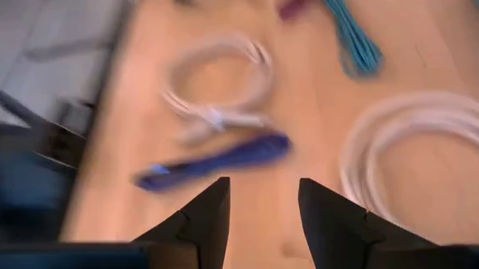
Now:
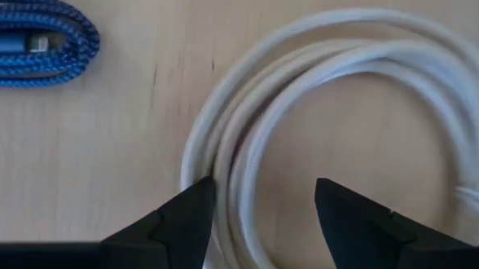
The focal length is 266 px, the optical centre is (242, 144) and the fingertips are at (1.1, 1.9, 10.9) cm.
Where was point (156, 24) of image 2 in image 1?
[310, 134]
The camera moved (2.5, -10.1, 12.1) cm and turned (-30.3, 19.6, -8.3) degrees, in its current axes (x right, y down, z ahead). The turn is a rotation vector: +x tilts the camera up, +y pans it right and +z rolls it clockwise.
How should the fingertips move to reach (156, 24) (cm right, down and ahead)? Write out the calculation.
Same point in image 1: (310, 134)
Lens distortion: small
Corrected for the turn = (310, 134) rotated by (30.3, -19.6, 8.3) degrees = (231, -18)
Parallax in x = 231 - 156 = 75 px
Pixels from centre = 231 - 242 = -11 px
Depth = (focal length · move right - pixels from centre · move ahead) / parallax = (266 · 2.5 - (-11) · 12.1) / 75 = (665 - (-133.1)) / 75 = 798.1 / 75 = 10.6 cm
Right of the camera = (x - centre x) · depth / focal length = (156 - 242) · 10.6 / 266 = -3.4 cm
Down from the camera = (y - centre y) · depth / focal length = (24 - 144) · 10.6 / 266 = -4.8 cm
Offset = (right, down, depth) - fingertips = (-3.4, -4.8, 10.6) - (1.1, 1.9, 10.9) = (-4.5, -6.7, -0.3) cm
Would closing now pinch that exact spot? no
